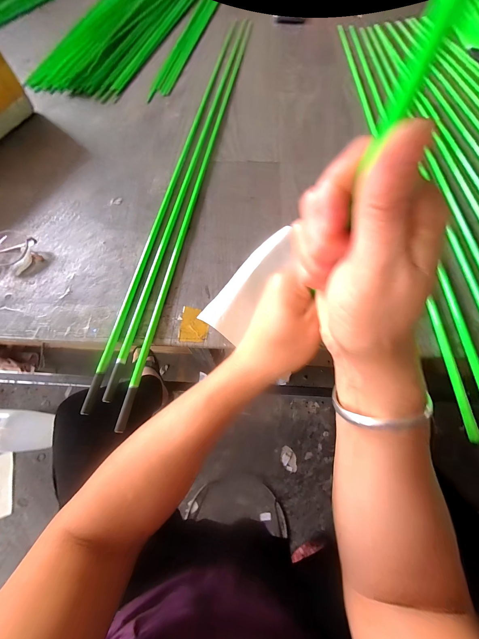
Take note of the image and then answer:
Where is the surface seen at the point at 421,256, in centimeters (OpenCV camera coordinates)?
(7.5, -2.6, 10.2)

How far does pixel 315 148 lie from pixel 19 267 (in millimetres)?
487

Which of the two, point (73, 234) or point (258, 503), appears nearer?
point (73, 234)

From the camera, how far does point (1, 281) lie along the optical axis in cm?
31.9

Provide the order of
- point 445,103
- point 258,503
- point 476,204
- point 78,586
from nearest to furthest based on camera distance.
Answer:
point 78,586 → point 476,204 → point 445,103 → point 258,503

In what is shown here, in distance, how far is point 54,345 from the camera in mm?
974

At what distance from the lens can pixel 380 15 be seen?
59.2 centimetres

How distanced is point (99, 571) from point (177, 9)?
3.414 feet

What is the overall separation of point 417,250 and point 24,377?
1141mm

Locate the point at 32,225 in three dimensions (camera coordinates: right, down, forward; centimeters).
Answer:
(-30.1, -13.7, 35.6)

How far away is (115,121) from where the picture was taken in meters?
0.457

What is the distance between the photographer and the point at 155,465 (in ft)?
0.671

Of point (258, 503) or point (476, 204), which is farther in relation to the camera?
point (258, 503)

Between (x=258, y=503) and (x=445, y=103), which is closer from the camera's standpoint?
(x=445, y=103)

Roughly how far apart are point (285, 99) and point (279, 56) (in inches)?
6.00

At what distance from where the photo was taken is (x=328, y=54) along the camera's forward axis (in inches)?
20.76

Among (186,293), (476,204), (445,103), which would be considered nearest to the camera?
(186,293)

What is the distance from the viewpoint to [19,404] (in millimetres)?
965

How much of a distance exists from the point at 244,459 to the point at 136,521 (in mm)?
772

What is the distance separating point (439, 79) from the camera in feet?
1.546

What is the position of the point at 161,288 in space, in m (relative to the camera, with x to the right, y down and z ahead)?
(-0.097, -0.039, 0.303)

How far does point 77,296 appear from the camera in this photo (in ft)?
1.014

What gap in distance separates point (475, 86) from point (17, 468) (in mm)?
1642
